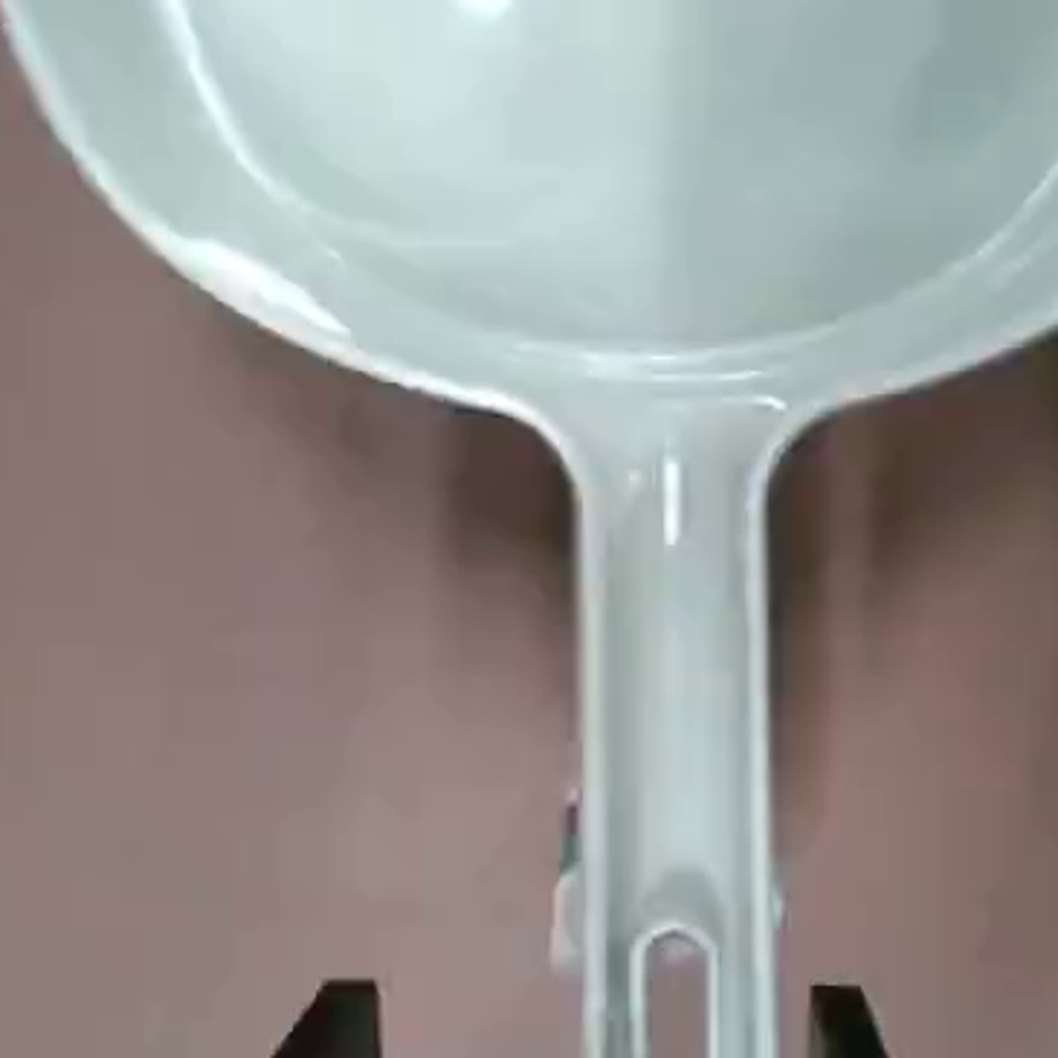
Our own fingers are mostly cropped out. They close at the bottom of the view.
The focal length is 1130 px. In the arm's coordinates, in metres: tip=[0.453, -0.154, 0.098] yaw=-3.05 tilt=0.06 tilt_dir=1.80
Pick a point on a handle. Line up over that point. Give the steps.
Handle: at (673, 824)
Spot straight below the gripper: (599, 1017)
Gap right in the image ≈ 0.011 m
Gap up in the image ≈ 0.025 m
Image right, in the arm's axes = (cos(yaw), sin(yaw)) = (cos(-3.05), sin(-3.05)) = (-0.996, -0.091)
Image up, in the arm's axes = (-sin(yaw), cos(yaw)) = (0.091, -0.996)
Move = gap right × image right + gap up × image up = 0.011 × (-0.996, -0.091) + 0.025 × (0.091, -0.996) = (-0.009, -0.026) m
Goal = tip + move = (0.453, -0.154) + (-0.009, -0.026) = (0.444, -0.180) m
Distance to move = √((-0.009)² + (-0.026)²) = 0.028 m
Lined up before the move (within 0.02 m)? 0.028 ≥ 0.02, so no
